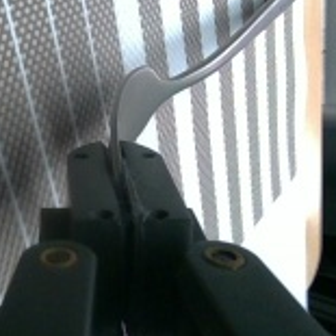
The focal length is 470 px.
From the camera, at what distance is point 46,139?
0.377 ft

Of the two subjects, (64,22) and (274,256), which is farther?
(274,256)

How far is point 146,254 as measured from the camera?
0.265 feet

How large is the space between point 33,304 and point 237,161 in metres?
0.169

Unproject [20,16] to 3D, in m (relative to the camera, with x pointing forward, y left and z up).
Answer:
(0.100, 0.032, 0.034)

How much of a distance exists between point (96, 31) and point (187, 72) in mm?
44

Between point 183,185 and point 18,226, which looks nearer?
point 18,226

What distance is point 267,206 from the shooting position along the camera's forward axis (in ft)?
0.873

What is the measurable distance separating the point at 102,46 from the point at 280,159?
16.5 centimetres

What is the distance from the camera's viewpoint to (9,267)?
11.3cm

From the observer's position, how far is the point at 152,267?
0.267 ft

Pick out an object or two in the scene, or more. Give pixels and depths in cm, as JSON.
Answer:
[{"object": "utensil", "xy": [217, 61], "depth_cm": 16.9}]

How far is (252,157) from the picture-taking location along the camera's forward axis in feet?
0.770

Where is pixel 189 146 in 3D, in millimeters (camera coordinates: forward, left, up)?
(180, -7, 8)

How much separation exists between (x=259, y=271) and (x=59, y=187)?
0.161 ft

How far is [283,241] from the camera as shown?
11.88 inches

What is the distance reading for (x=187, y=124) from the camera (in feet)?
0.577

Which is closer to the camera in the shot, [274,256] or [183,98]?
[183,98]
